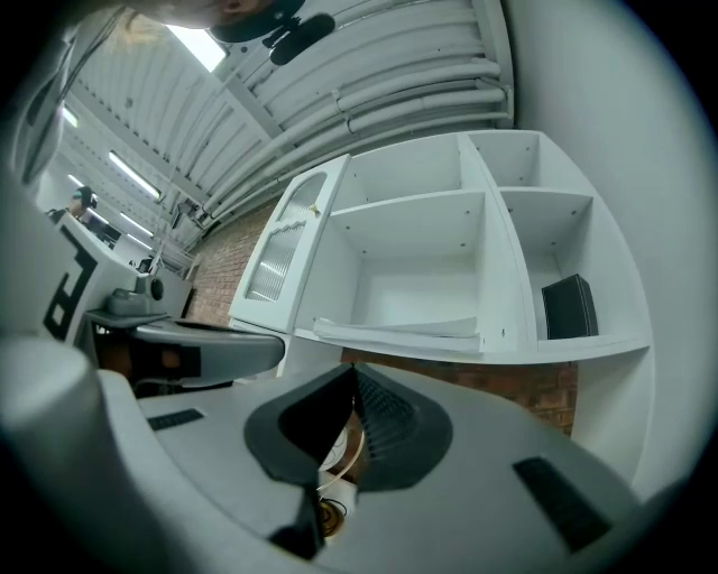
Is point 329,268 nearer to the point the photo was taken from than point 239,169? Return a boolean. True
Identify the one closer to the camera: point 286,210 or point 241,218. Point 286,210.
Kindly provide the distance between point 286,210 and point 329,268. 32.2 centimeters.
